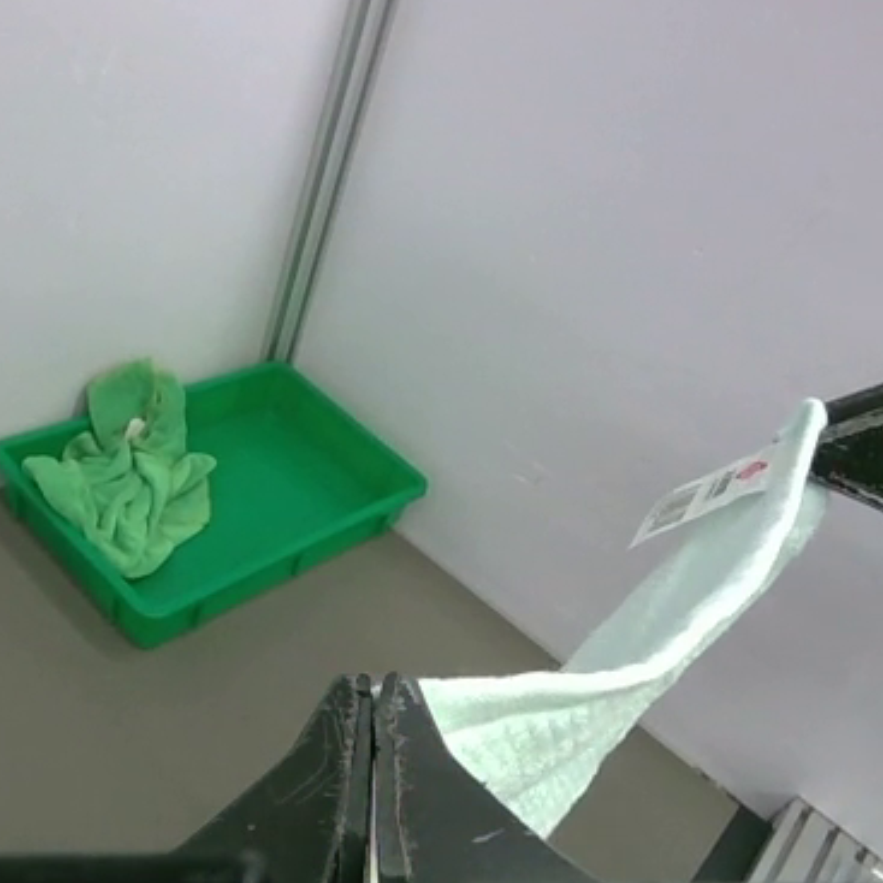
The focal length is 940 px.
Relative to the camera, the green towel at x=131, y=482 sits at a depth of 891 millimetres.
